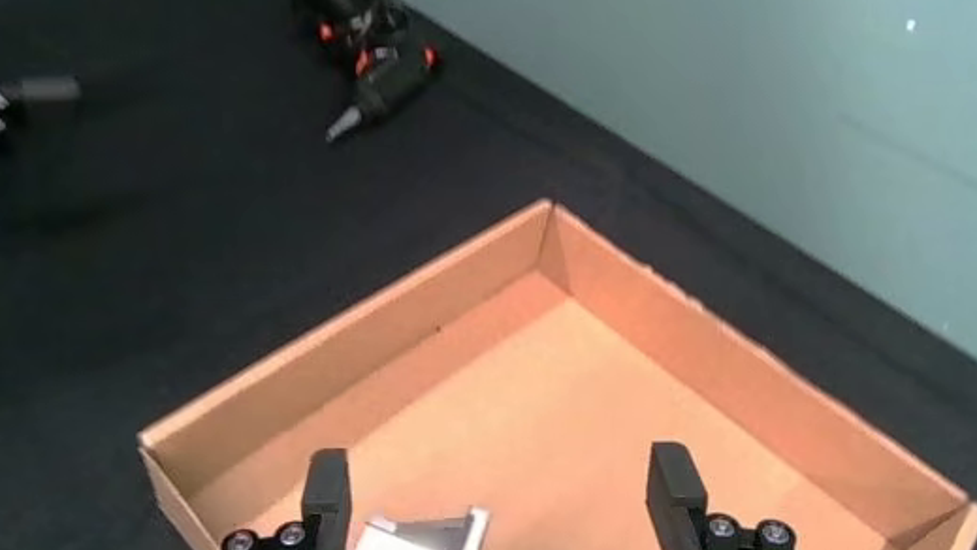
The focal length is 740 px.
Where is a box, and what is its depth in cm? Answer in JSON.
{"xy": [509, 381], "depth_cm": 31.1}
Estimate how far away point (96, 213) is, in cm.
35.6
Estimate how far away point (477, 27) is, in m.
0.92
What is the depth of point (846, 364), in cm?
34.7
